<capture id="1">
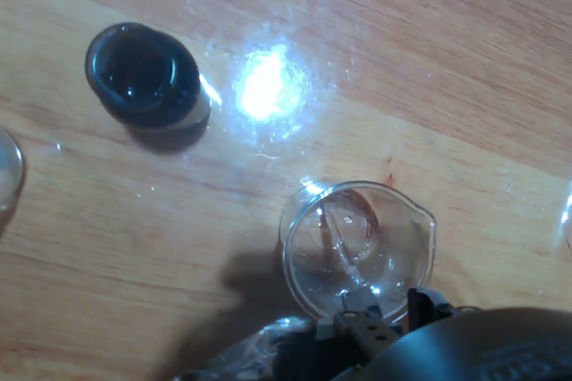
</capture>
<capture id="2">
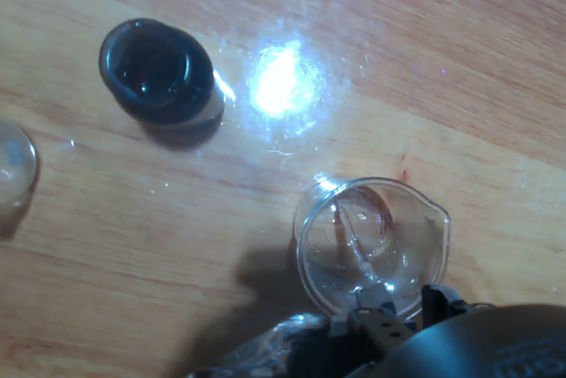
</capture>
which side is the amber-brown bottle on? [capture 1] left
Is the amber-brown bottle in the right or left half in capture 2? left
